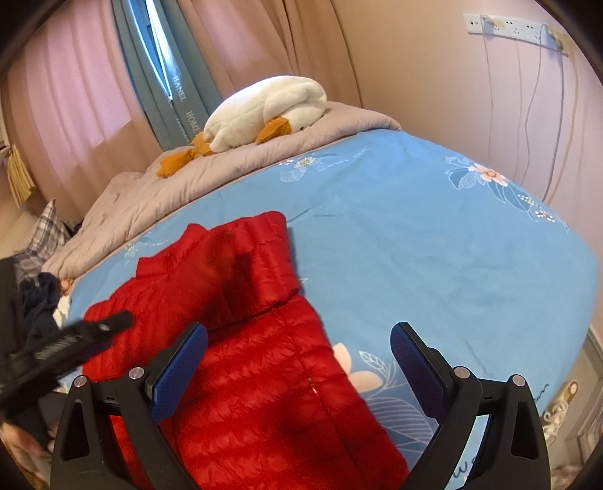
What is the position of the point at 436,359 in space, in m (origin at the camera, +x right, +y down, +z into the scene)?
(0.053, 0.039, 0.074)

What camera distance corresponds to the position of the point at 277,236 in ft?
1.062

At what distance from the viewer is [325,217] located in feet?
1.340

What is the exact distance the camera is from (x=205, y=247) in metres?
0.308

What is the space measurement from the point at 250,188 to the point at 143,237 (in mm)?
378

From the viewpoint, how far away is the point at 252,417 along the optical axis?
186mm

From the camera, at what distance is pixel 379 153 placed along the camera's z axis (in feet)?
1.770

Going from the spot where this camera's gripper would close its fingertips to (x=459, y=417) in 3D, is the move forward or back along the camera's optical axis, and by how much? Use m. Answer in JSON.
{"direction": "back", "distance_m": 0.085}

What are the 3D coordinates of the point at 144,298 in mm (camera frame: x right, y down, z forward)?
(-236, 59, 291)

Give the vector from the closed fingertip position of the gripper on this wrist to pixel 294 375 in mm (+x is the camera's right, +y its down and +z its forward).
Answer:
(-7, 78, 81)

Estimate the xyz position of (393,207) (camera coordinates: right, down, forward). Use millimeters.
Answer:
(160, -89, 373)

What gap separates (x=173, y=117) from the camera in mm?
1026

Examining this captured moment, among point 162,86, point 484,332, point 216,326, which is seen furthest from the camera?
point 162,86

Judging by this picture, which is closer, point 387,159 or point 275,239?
point 275,239

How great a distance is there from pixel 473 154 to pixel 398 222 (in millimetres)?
746

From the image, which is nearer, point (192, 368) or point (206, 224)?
point (192, 368)

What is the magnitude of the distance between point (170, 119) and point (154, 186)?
0.578 meters

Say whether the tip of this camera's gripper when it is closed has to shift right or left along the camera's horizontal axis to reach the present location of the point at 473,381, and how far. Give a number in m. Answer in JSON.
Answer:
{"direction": "right", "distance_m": 0.061}

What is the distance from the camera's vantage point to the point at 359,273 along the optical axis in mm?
299

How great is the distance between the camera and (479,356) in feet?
0.567

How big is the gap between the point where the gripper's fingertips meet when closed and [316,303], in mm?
158

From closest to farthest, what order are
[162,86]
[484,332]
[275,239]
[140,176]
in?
[484,332] → [275,239] → [162,86] → [140,176]

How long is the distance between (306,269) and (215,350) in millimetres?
166

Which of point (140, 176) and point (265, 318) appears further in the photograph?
point (140, 176)

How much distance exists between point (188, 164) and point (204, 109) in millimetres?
524

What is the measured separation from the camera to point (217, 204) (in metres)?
0.581

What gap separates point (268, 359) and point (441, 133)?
1137mm
